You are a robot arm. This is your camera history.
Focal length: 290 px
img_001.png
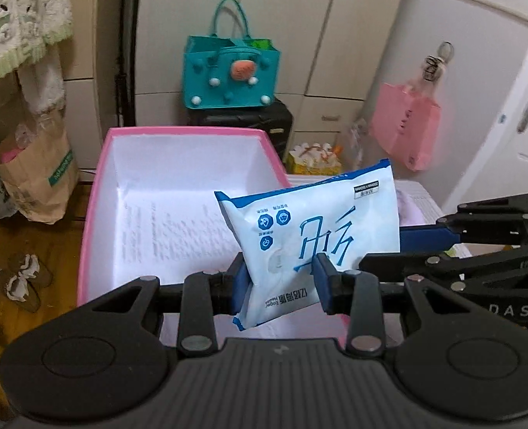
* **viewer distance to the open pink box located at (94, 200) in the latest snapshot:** 9.5 in
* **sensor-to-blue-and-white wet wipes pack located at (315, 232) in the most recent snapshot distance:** 6.0 in
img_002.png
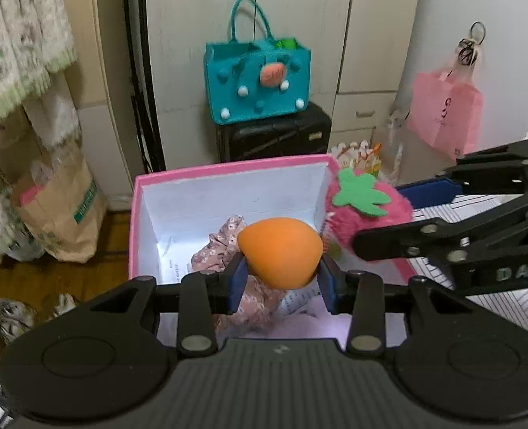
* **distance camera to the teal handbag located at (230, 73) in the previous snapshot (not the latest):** 31.1 in
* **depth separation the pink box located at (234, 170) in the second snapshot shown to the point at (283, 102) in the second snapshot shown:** 20.5 in
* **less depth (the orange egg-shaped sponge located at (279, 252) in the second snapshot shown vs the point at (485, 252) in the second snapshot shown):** The point at (485, 252) in the second snapshot shown
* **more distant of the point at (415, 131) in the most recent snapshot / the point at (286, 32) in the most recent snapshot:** The point at (415, 131) in the most recent snapshot
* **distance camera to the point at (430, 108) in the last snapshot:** 35.6 in
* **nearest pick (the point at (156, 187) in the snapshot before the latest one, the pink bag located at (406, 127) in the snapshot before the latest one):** The point at (156, 187) in the snapshot before the latest one
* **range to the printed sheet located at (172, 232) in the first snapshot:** 14.3 in
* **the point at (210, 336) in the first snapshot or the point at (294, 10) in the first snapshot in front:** The point at (210, 336) in the first snapshot
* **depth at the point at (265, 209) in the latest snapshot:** 13.1 in
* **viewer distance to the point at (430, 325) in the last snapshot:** 2.4 in
